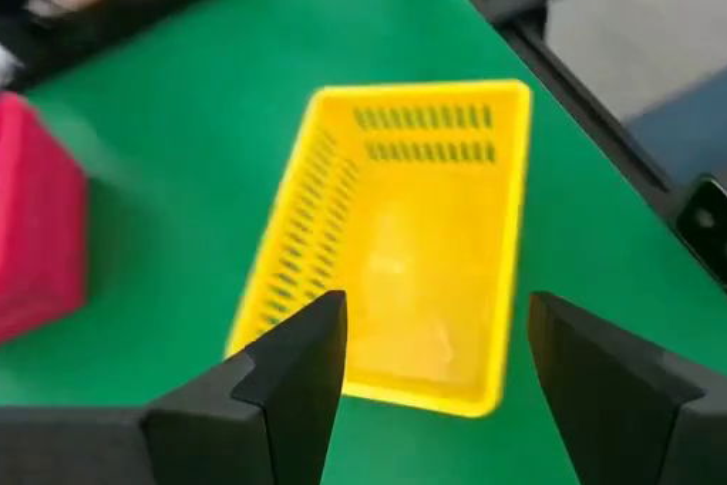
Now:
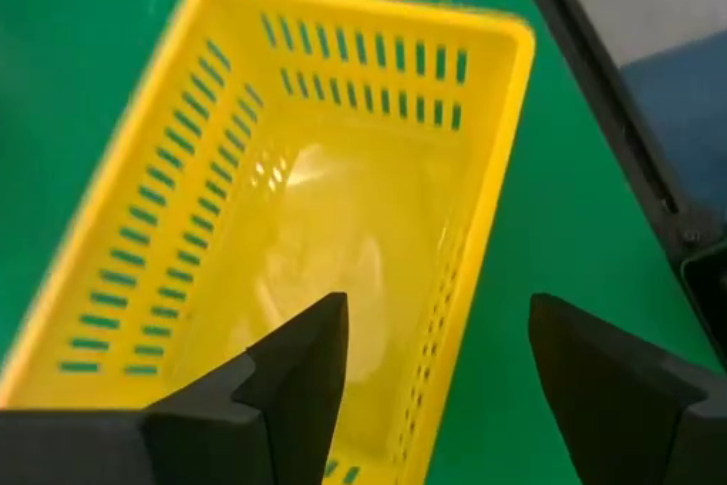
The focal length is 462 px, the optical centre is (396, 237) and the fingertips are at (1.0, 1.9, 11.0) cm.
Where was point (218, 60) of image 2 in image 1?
[330, 144]
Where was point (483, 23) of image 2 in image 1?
[495, 86]
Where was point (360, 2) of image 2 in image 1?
[416, 89]
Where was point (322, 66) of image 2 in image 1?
[395, 135]
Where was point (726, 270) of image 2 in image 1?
[697, 210]
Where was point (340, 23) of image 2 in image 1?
[405, 104]
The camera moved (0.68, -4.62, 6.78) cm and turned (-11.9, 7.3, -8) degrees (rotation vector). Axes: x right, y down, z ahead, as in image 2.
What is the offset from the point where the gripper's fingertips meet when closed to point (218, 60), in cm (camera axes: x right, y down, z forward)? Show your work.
Same point in image 1: (330, 144)
Lens distortion: small
Without the rotation = (330, 144) rotated by (11.9, -7.3, 8) degrees = (284, 21)
Disparity in x = 284 - 218 = 66 px
Pixels from centre = 284 - 396 = -112 px
Depth = (focal length * move right - pixels from centre * move ahead) / disparity = (462 * 0.68 - (-112) * 6.78) / 66 = (314.16 - (-759.36)) / 66 = 1073.52 / 66 = 16.3 cm
Right of the camera = (x - centre x) * depth / focal length = (218 - 396) * 16.3 / 462 = -6.3 cm
Down from the camera = (y - centre y) * depth / focal length = (60 - 237) * 16.3 / 462 = -6.2 cm
Offset = (right, down, depth) - fingertips = (-6.3, -6.2, 16.3) - (1.0, 1.9, 11.0) = (-7.3, -8.1, 5.3) cm
Is that point where the fingertips would close? no
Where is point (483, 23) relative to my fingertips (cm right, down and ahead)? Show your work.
Same point in image 1: (495, 86)
Lens distortion: small
Without the rotation = (495, 86) rotated by (11.9, -7.3, 8) degrees = (469, -12)
Disparity in y = -12 - 23 = -35 px
Pixels from centre = -12 - 237 = -249 px
Depth = (focal length * move down - pixels from centre * move ahead) / disparity = (462 * (-4.62) - (-249) * 6.78) / (-35) = (-2134.44 - (-1688.22)) / (-35) = -446.22 / (-35) = 12.7 cm
Right of the camera = (x - centre x) * depth / focal length = (483 - 396) * 12.7 / 462 = 2.4 cm
Down from the camera = (y - centre y) * depth / focal length = (23 - 237) * 12.7 / 462 = -5.9 cm
Offset = (right, down, depth) - fingertips = (2.4, -5.9, 12.7) - (1.0, 1.9, 11.0) = (1.4, -7.8, 1.7) cm
Is that point where the fingertips would close? no
